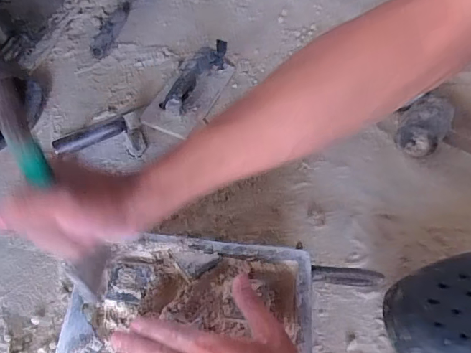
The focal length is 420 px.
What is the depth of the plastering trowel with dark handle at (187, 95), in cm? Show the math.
Edge pixels: (226, 41), (155, 129)
Physical span ≈ 18.3 cm
Span in the image = √((226 − 155)² + (129 − 41)²) = 113 px
Depth = focal length × physical span ÷ span in the image = 420 × 18.3 ÷ 113 = 68.0 cm
